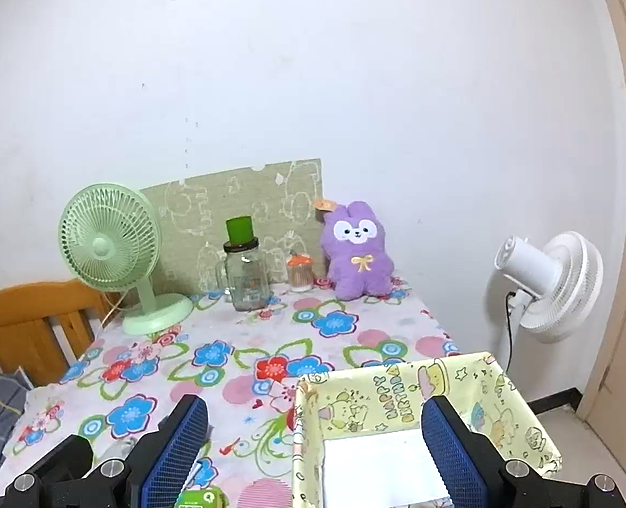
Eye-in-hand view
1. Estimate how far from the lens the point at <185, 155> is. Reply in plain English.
The camera sees the point at <185, 155> at a depth of 70.9cm.
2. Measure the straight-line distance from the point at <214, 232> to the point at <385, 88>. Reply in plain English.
Measured point to point, the point at <214, 232> and the point at <385, 88> are 51.8cm apart.
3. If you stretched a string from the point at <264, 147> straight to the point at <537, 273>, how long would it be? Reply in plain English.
From the point at <264, 147> to the point at <537, 273> it is 67.6cm.
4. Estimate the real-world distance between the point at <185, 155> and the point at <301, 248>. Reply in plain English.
As the crow flies, the point at <185, 155> to the point at <301, 248> is 35.2cm.
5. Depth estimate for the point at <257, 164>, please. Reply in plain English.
The depth at the point at <257, 164> is 72.9cm.
